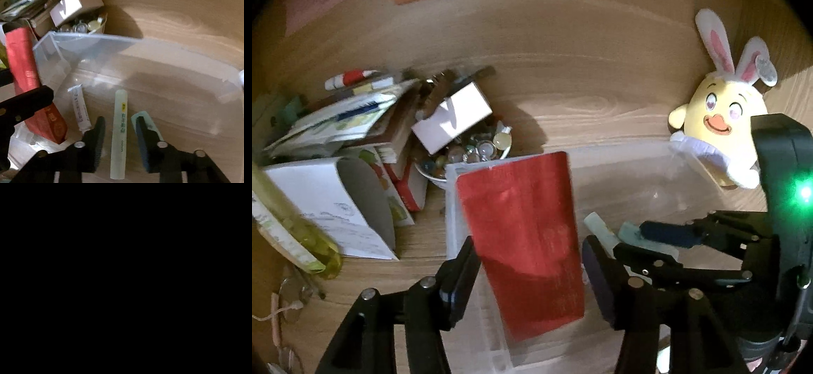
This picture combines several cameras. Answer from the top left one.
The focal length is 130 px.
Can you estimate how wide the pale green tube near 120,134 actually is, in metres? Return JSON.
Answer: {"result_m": 0.016}
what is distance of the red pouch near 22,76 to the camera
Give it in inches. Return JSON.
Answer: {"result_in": 3.8}
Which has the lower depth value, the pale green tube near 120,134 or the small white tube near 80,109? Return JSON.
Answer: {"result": "pale green tube"}
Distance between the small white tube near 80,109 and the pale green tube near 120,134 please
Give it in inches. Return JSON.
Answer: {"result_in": 2.7}
